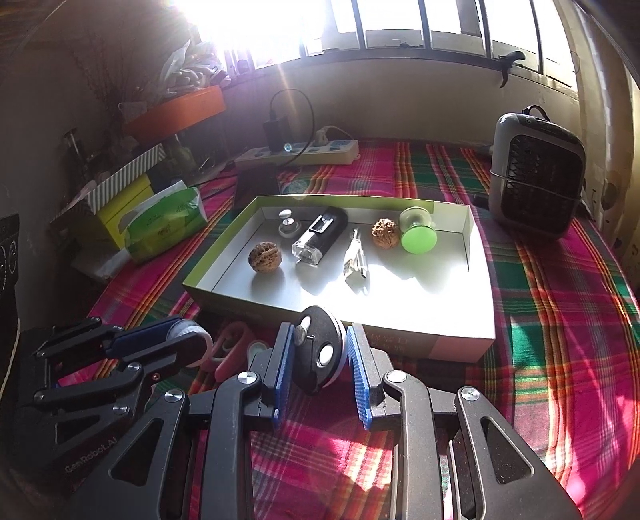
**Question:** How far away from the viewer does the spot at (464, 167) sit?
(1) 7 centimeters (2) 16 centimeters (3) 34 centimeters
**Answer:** (3)

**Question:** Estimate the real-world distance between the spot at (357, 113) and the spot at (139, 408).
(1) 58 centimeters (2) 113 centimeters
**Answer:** (1)

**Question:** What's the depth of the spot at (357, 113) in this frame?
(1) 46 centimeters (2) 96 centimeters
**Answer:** (1)

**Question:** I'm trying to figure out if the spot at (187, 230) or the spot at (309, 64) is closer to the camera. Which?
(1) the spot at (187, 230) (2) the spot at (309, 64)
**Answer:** (1)

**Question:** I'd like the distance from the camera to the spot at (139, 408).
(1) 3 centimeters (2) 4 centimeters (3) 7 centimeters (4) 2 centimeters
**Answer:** (3)

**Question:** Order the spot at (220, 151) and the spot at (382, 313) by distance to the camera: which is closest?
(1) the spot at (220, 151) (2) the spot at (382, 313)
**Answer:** (2)

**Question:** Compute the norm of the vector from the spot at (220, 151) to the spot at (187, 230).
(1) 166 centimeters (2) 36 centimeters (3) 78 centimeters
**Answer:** (2)

